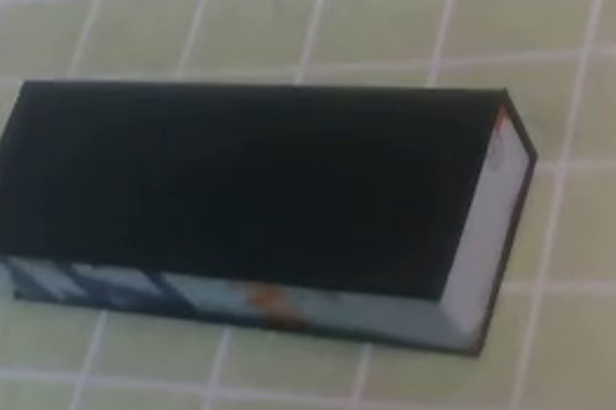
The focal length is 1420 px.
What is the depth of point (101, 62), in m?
0.52
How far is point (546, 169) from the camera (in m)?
0.42
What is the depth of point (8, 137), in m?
0.48
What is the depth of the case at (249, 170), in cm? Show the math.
Physical span: about 7.3 cm
Endpoints: (230, 321), (260, 86)
Span in pixels = sqrt((260 - 230)^2 + (321 - 86)^2) = 237 px
Distance from the camera = focal length * physical span / span in pixels = 1420 * 7.3 / 237 = 43.7 cm
